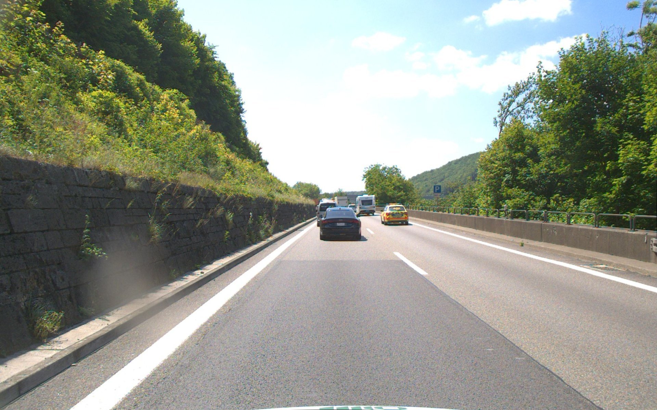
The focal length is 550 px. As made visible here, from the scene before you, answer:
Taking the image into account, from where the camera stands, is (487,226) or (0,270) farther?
(487,226)

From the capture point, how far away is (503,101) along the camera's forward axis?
168ft

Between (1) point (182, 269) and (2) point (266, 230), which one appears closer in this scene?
(1) point (182, 269)

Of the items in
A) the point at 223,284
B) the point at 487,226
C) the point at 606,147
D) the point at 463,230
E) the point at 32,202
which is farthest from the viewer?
the point at 463,230

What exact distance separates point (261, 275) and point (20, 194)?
6.61 metres

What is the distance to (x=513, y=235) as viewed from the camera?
78.2 ft

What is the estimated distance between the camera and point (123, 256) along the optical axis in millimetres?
8381

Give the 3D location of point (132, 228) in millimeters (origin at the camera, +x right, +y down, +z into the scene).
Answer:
(-3387, 422, 9309)

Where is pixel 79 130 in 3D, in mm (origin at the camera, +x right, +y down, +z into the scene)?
(-5932, -1596, 12880)

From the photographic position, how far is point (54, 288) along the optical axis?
20.4 ft

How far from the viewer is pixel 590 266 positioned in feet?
45.5

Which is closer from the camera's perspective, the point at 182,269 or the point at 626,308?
the point at 626,308

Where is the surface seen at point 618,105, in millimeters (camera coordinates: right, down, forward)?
(11659, -3761, 22613)

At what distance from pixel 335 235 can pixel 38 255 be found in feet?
59.7

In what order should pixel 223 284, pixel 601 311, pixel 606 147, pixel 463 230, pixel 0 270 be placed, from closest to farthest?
pixel 0 270
pixel 601 311
pixel 223 284
pixel 606 147
pixel 463 230

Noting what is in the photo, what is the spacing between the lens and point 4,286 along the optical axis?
529cm

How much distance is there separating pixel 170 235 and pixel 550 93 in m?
18.7

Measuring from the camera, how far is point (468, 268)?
1369cm

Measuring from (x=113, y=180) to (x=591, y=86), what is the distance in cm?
2124

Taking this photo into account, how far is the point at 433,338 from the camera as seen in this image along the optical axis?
21.2 feet

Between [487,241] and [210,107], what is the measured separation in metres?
52.4

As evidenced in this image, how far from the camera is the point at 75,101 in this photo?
1539 centimetres

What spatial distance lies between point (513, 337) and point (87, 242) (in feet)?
18.1
